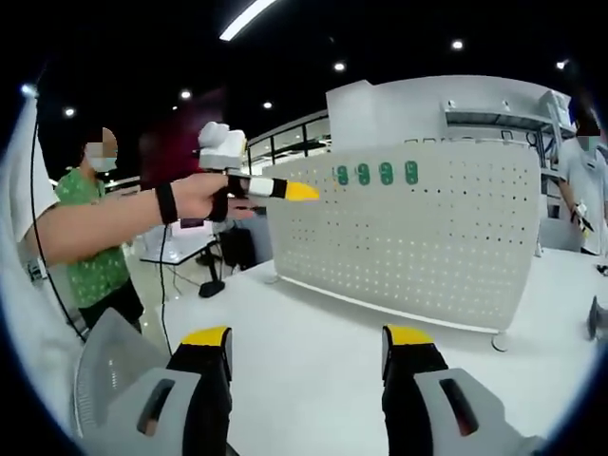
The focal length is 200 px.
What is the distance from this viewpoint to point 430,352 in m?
0.060

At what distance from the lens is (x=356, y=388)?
245mm

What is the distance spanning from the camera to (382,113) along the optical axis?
2.305 metres

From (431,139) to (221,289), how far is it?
2.764m

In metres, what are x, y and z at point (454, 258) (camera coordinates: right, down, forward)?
(0.278, 0.045, 0.304)

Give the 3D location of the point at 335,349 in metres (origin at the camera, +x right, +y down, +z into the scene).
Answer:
(0.055, 0.221, 0.343)

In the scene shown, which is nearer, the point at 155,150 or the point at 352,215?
the point at 352,215

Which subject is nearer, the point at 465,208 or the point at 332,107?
the point at 465,208

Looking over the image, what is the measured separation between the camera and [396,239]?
380 millimetres

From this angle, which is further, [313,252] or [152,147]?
[152,147]

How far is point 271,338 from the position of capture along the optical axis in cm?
38.9

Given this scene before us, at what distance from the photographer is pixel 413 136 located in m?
2.164

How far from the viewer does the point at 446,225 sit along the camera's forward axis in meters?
0.304

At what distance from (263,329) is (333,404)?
0.246 metres

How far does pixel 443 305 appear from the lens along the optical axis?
334mm

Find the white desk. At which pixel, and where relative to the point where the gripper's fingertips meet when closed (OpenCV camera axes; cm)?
(314, 323), offset (0.6, 14.7, 30.3)

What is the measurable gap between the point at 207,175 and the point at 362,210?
0.310m

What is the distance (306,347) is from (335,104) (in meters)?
3.145
